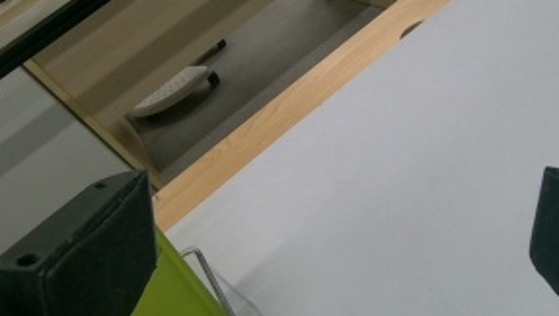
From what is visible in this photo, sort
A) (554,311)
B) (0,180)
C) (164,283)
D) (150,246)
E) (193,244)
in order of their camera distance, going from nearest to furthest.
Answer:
(150,246)
(554,311)
(164,283)
(193,244)
(0,180)

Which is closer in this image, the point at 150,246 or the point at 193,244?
the point at 150,246

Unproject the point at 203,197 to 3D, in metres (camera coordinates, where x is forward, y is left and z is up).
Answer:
(0.442, 0.078, -0.041)

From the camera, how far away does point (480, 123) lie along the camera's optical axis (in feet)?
1.028

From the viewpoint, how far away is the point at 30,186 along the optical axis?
1.311m

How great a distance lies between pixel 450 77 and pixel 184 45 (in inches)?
45.80

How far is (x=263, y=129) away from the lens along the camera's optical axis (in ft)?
1.554

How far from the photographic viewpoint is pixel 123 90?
1362 mm

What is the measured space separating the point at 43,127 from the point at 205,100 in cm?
74.1

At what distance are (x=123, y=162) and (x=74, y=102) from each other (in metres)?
0.244

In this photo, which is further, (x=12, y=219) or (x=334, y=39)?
(x=334, y=39)

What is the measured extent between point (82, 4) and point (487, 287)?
0.960 m

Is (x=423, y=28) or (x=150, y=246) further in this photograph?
(x=423, y=28)

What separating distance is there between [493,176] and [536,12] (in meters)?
0.187

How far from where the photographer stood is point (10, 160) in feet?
4.125

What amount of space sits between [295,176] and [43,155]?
117.0 centimetres

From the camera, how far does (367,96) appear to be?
0.395m

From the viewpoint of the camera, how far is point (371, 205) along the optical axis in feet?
1.020

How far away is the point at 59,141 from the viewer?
129.8 cm

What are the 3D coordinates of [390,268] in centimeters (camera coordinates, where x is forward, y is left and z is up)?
(27.0, -7.2, -7.1)

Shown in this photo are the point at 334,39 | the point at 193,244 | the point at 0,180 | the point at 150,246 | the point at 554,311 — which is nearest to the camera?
the point at 150,246

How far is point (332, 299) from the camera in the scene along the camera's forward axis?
27.5 centimetres

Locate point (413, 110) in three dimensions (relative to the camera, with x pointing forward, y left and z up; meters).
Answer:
(0.355, -0.115, 0.041)
